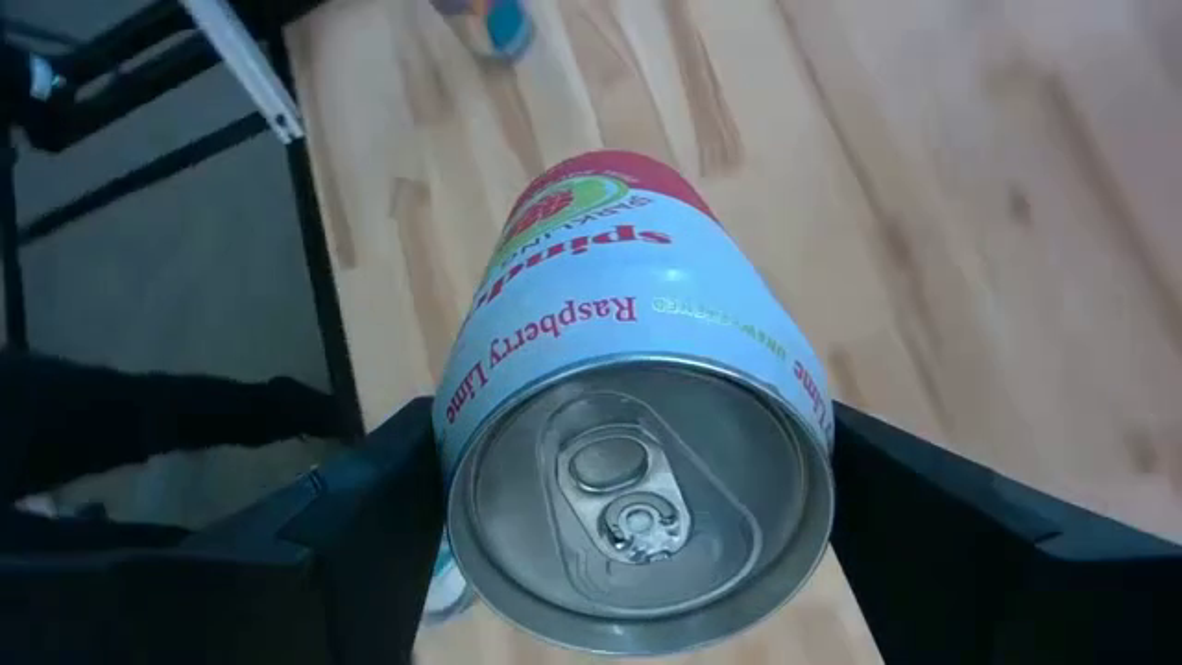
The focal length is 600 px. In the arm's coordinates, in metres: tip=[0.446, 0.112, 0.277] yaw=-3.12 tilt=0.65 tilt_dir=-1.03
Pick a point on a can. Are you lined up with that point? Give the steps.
Can: at (634, 407)
Where the gripper would land, going straight down: (645, 433)
Error right in the image ≈ 0.004 m
Error up in the image ≈ 0.003 m
Image right, in the arm's axes = (cos(yaw), sin(yaw)) = (cos(-3.12), sin(-3.12)) = (-1.000, -0.022)
Image up, in the arm's axes = (-sin(yaw), cos(yaw)) = (0.022, -1.000)
Move = error right × image right + error up × image up = 0.004 × (-1.000, -0.022) + 0.003 × (0.022, -1.000) = (-0.004, -0.003) m
Goal = tip + move = (0.446, 0.112) + (-0.004, -0.003) = (0.442, 0.109) m
Length of the move = √((-0.004)² + (-0.003)²) = 0.005 m
Lined up (within 0.02 m)? 0.005 < 0.02, so yes
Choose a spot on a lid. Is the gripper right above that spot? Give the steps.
Lid: at (641, 507)
Where the gripper would land, going straight down: (645, 433)
Error right in the image ≈ 0.003 m
Error up in the image ≈ -0.012 m
Image right, in the arm's axes = (cos(yaw), sin(yaw)) = (cos(-3.12), sin(-3.12)) = (-1.000, -0.022)
Image up, in the arm's axes = (-sin(yaw), cos(yaw)) = (0.022, -1.000)
Move = error right × image right + error up × image up = 0.003 × (-1.000, -0.022) + (-0.012) × (0.022, -1.000) = (-0.003, 0.012) m
Goal = tip + move = (0.446, 0.112) + (-0.003, 0.012) = (0.443, 0.124) m
Length of the move = √((-0.003)² + 0.012²) = 0.012 m
Lined up (within 0.02 m)? 0.012 < 0.02, so yes
